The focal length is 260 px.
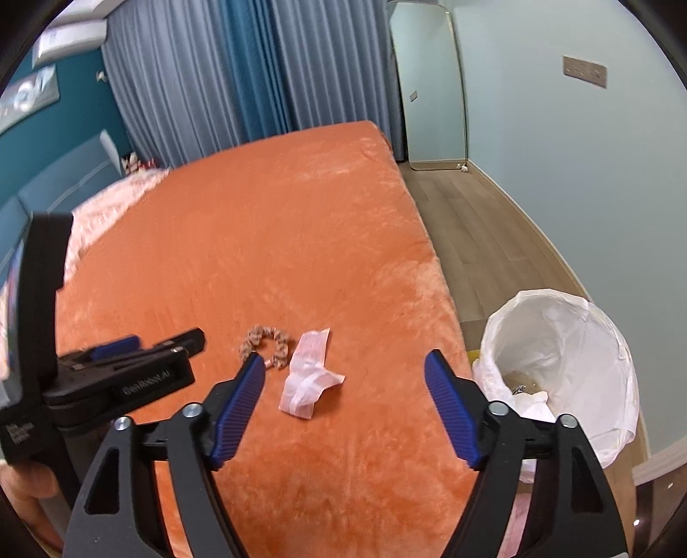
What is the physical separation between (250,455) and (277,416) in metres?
0.06

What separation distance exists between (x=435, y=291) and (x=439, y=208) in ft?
3.90

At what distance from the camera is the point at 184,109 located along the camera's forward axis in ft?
4.82

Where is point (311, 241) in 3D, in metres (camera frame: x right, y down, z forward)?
(-0.063, -0.089, 0.497)

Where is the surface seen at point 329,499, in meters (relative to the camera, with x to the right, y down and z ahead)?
(-0.015, 0.199, 0.192)

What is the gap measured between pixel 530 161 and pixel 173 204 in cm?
165.9

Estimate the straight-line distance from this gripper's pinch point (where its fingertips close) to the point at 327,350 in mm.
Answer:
197

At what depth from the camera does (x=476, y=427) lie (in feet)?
0.23

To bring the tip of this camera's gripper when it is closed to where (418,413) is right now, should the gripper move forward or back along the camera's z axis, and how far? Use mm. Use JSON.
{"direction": "forward", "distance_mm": 116}

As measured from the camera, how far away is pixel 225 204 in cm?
71.8

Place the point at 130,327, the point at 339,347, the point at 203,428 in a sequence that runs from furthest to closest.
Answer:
the point at 130,327, the point at 339,347, the point at 203,428

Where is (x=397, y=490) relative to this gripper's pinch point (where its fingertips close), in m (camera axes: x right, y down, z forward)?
(0.047, 0.150, 0.061)

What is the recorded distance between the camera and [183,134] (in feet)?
5.31

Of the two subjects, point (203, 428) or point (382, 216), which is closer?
point (203, 428)

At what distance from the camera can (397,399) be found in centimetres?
26.1

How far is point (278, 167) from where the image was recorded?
0.87 meters

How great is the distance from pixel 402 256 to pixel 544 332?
0.26 meters

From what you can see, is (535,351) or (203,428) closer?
(203,428)

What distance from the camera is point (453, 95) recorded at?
1472mm

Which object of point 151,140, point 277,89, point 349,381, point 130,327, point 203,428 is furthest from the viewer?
point 151,140

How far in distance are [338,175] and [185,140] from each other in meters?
1.85

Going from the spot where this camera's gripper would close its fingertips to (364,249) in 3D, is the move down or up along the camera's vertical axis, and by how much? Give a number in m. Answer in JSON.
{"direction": "up", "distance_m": 0.102}

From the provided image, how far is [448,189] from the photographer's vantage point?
5.098 ft

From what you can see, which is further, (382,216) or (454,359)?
(382,216)

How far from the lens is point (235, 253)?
51.7 cm

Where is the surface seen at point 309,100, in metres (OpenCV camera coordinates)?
(-0.249, -1.330, 1.536)

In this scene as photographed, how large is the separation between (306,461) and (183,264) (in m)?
0.51
